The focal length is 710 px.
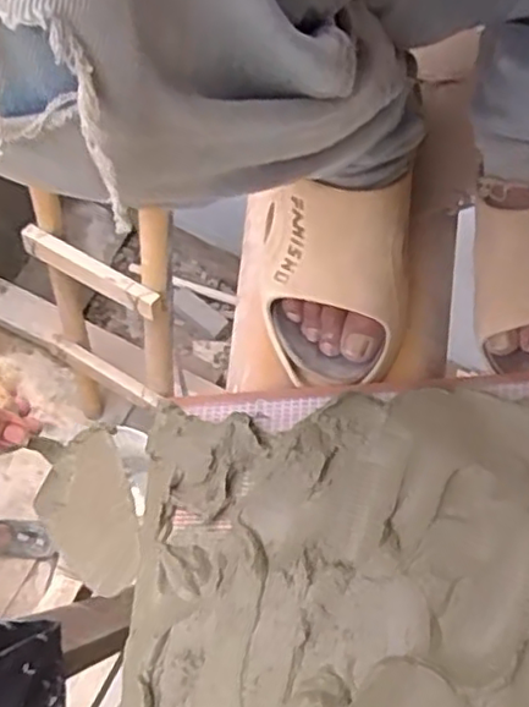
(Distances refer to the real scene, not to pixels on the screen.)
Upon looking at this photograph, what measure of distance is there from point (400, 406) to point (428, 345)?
3.80 inches

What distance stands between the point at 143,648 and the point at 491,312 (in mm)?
332

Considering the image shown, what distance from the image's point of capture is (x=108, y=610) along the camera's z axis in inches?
37.78

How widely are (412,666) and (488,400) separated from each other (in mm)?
183

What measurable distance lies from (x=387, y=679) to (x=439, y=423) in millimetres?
171

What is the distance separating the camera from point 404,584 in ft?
1.405

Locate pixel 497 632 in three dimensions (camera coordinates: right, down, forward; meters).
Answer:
(0.143, 0.171, 0.395)

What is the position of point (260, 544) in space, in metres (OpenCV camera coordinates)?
(-0.002, 0.133, 0.478)

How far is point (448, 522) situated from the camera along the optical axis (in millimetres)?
435

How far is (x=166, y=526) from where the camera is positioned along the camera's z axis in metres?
0.510

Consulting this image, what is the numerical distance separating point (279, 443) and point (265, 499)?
0.041 m

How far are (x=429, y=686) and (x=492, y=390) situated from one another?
0.202 metres

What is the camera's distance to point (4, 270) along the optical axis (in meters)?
2.474

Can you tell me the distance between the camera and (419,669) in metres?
0.395

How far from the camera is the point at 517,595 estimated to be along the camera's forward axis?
15.82 inches

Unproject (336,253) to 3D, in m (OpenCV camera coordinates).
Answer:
(0.052, -0.063, 0.499)

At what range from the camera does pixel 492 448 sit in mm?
446

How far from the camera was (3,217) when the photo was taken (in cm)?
248.3
